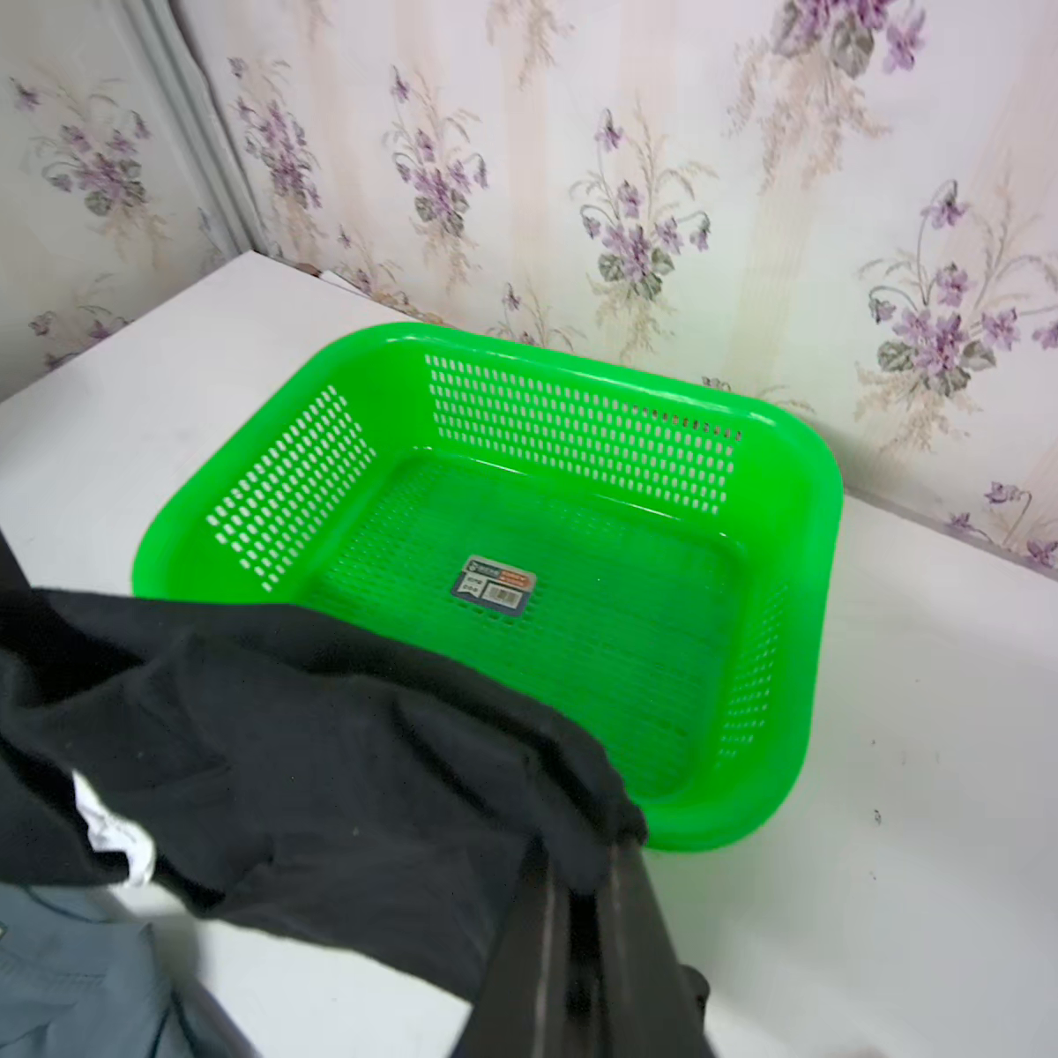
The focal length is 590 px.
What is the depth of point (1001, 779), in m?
0.341
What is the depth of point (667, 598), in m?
0.414
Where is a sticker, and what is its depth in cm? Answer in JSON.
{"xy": [496, 585], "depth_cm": 42.2}
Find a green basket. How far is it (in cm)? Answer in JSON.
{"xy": [437, 446], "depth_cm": 50.0}
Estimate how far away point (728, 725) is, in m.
0.341
